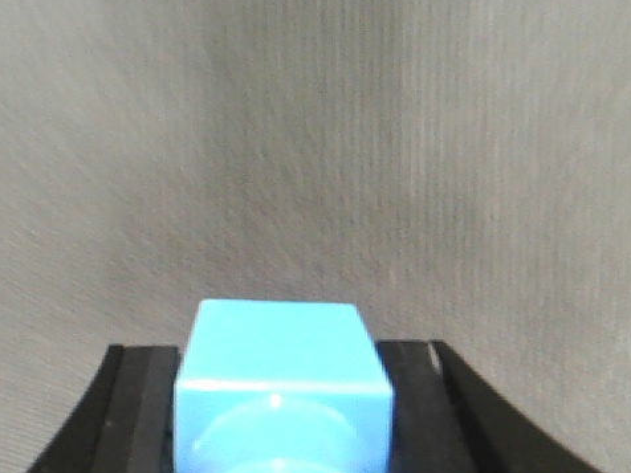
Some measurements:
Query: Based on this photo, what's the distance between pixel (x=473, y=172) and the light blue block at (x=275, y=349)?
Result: I get 3.6 inches.
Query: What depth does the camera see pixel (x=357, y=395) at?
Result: Its depth is about 3.6 inches.
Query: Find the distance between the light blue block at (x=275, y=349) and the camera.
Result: About 3.9 inches.
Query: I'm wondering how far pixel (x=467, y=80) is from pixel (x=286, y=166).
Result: My estimate is 2.0 inches.
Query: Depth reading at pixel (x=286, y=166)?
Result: The camera is 6.7 inches from pixel (x=286, y=166).
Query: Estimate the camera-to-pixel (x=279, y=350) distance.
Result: It's roughly 3.9 inches from the lens.
